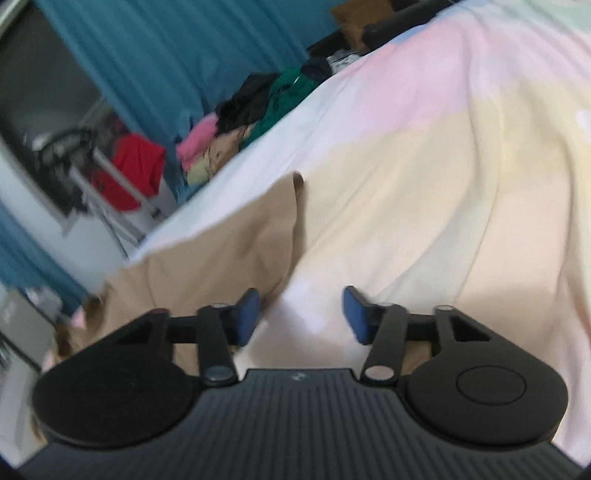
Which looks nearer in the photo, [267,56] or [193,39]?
[193,39]

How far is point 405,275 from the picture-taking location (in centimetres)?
12.7

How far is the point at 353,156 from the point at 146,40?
134.9 cm

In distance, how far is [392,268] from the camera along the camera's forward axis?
13.4 centimetres

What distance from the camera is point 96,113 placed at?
1.155 meters

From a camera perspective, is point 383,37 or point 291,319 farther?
point 383,37

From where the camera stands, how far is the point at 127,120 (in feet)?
3.386

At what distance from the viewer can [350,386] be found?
0.053 meters

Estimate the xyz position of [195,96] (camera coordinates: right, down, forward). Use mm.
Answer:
(-507, -638, 1148)

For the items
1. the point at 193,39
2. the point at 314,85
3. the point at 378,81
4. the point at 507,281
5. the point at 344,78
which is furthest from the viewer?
the point at 193,39

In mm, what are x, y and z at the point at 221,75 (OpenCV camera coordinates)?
(-394, -763, 1175)

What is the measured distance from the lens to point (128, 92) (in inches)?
39.47

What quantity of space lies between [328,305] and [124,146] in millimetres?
1104

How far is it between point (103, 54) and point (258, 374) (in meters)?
1.522

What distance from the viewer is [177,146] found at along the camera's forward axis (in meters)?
1.078

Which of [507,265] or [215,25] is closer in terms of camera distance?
[507,265]

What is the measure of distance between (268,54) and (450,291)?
56.33 inches

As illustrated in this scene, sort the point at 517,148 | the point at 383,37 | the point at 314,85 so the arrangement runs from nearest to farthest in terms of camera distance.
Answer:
the point at 517,148
the point at 383,37
the point at 314,85

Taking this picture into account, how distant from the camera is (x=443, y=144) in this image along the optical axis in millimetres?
167

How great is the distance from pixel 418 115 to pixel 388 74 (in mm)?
120

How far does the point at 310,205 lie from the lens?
0.210 m

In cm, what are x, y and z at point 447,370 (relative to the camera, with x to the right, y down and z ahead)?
(3.6, 3.4, 5.3)

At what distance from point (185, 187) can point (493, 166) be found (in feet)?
3.925
